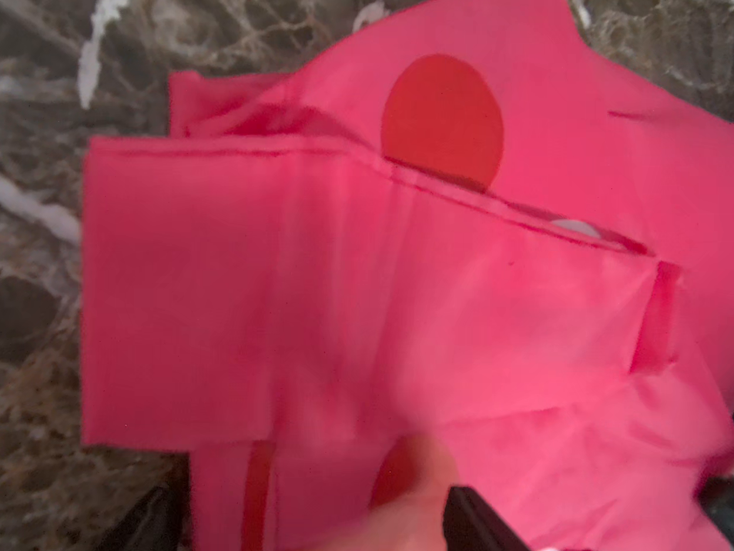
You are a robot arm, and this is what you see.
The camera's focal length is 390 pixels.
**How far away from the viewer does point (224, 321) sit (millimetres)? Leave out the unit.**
80

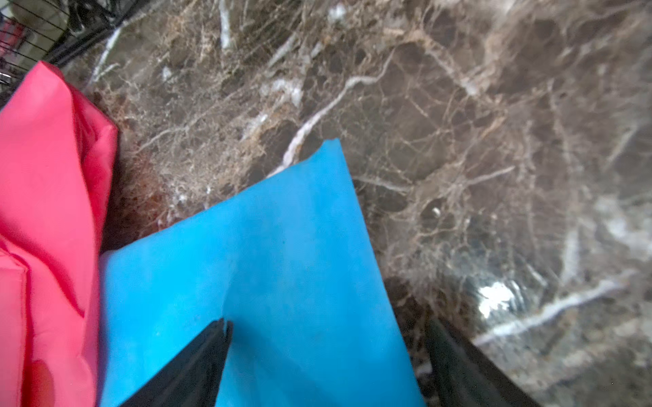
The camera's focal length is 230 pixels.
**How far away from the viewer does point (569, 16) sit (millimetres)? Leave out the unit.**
91

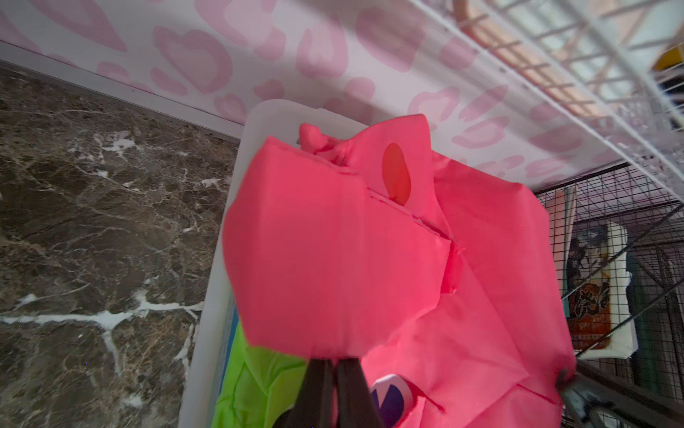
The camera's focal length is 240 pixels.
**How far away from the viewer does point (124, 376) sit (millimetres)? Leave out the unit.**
203

